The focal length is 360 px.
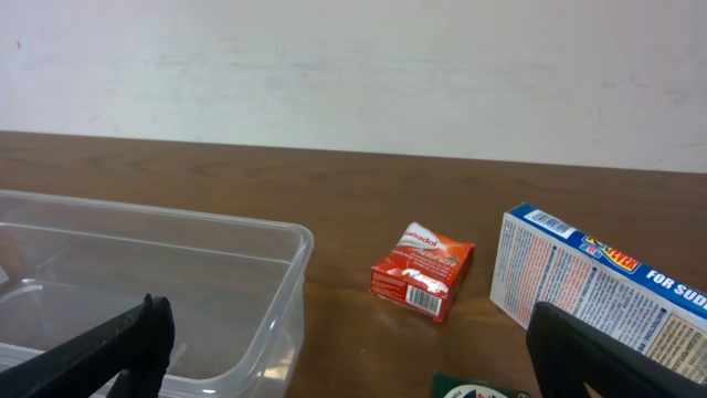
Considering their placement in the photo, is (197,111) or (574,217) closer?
(574,217)

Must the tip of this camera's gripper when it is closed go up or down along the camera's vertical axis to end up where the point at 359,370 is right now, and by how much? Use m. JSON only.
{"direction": "down", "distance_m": 0.095}

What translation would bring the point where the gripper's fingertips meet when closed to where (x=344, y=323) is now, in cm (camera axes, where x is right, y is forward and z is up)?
(-0.5, 21.1, -7.2)

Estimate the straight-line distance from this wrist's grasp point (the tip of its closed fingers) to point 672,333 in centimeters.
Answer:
20.4

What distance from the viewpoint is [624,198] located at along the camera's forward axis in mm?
487

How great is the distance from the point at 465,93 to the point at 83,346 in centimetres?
56.2

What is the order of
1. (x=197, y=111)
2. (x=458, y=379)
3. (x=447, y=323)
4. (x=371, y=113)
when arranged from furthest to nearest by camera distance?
(x=197, y=111), (x=371, y=113), (x=447, y=323), (x=458, y=379)

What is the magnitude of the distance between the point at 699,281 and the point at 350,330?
1.137ft

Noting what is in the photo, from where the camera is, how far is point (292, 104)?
589 mm

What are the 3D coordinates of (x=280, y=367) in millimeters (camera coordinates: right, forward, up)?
(-48, 244, -116)

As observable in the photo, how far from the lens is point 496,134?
1.871ft

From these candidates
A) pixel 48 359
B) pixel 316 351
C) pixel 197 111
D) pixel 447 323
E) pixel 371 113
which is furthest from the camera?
pixel 197 111

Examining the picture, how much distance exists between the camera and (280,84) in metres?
0.575

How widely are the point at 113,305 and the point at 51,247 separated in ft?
0.238

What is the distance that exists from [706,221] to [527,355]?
0.355m

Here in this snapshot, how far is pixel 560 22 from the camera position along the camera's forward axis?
0.484 m

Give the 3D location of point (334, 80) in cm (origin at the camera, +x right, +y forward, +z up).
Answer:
(-2.5, 55.9, 18.3)

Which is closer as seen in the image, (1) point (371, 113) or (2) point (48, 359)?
(2) point (48, 359)

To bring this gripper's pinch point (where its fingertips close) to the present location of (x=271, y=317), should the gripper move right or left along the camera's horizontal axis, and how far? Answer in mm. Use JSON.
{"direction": "left", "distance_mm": 45}

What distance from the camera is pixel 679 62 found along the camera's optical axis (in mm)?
486

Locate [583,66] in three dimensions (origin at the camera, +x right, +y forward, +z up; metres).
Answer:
(0.333, 0.506, 0.186)

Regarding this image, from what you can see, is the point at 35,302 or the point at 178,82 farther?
the point at 178,82

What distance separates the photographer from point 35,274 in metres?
0.343

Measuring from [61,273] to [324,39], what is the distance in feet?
1.421

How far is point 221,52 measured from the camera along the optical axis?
1.856 ft

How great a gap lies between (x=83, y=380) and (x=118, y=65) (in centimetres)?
69.6

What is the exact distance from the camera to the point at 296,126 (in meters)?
0.607
